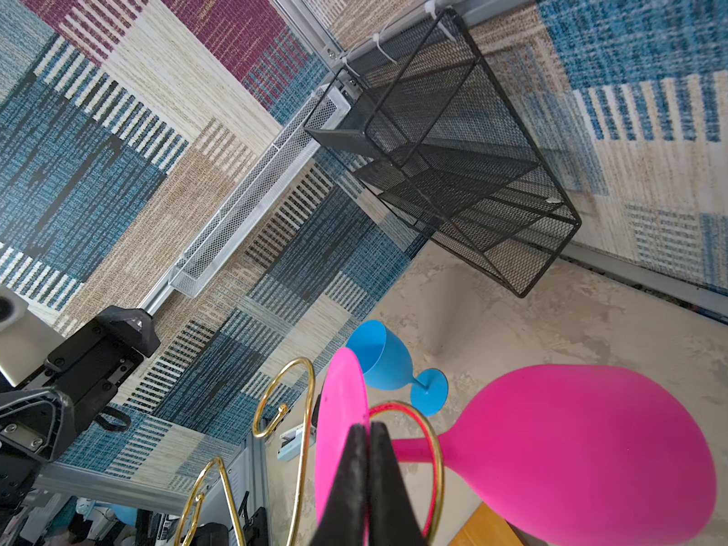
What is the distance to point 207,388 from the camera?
2.527ft

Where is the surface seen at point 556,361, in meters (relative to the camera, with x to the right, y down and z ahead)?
(0.260, 0.111, 0.413)

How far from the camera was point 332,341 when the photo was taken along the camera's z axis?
0.847 meters

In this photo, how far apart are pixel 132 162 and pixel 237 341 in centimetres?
41.2

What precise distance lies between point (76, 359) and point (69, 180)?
396mm

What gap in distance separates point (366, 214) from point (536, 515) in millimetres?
667

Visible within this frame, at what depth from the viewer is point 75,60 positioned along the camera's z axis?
1.598 feet

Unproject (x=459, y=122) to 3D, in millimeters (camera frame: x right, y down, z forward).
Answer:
(151, -223, 482)

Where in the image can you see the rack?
(434, 444)

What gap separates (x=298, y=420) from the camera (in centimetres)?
74.4

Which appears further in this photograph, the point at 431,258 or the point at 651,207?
the point at 431,258

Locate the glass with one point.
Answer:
(573, 453)

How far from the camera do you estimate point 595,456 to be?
12.4cm

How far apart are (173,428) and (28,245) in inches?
19.00

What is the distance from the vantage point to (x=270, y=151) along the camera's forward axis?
1.973 feet

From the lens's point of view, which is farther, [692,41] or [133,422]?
[133,422]

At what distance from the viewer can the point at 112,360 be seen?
335 mm

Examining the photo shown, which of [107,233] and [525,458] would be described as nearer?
[525,458]

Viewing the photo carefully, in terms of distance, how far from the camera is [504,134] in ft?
1.357
